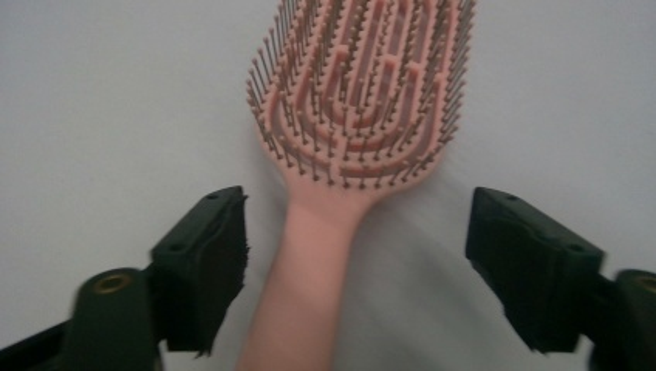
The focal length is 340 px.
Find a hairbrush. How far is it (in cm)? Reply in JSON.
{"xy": [356, 82], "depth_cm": 11.8}
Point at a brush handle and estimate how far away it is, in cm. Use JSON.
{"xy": [290, 340], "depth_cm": 8.7}
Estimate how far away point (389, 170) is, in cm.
10.6
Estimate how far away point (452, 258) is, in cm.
11.6
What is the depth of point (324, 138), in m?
0.110
